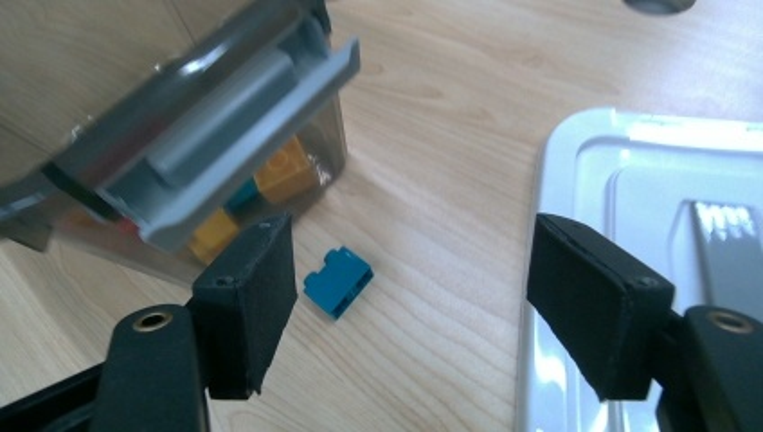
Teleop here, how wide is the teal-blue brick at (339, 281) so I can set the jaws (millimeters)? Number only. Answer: 32
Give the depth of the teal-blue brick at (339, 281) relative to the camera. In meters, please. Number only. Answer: 0.195
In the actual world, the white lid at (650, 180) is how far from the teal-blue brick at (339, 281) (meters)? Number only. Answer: 0.174
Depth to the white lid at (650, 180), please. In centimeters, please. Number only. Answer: 20.9
